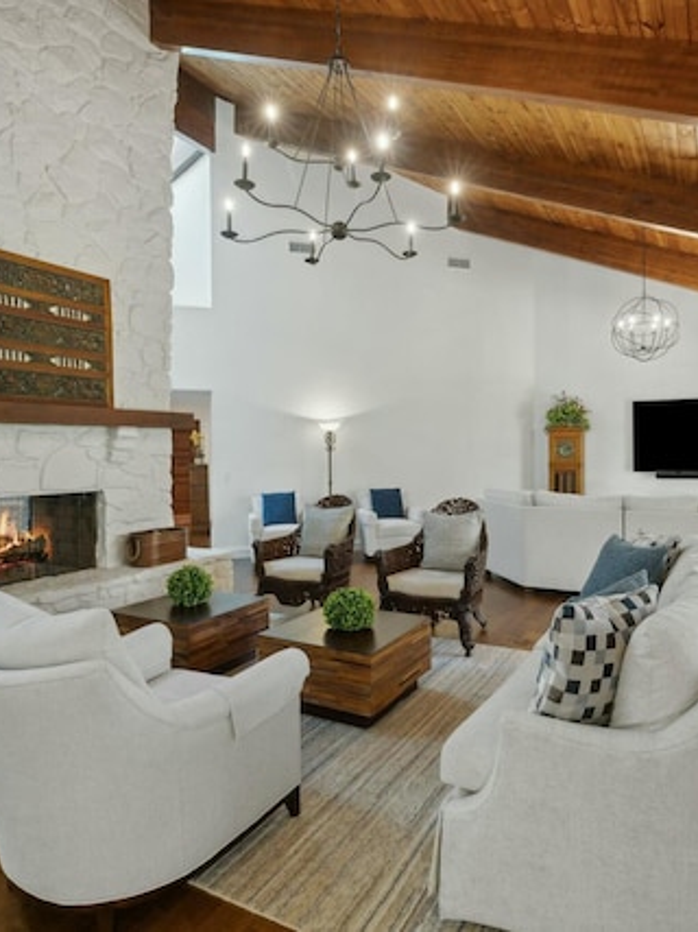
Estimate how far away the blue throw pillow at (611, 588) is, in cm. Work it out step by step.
Edges: (570, 602), (647, 572)
Actual size ~ 29.7 cm
Size in the image = sqrt((647 - 570)**2 + (602 - 572)**2) = 83 px
Focal length ~ 650 px
Distance from the camera = focal length * actual size / size in the image = 650 * 29.7 / 83 = 232.6 cm
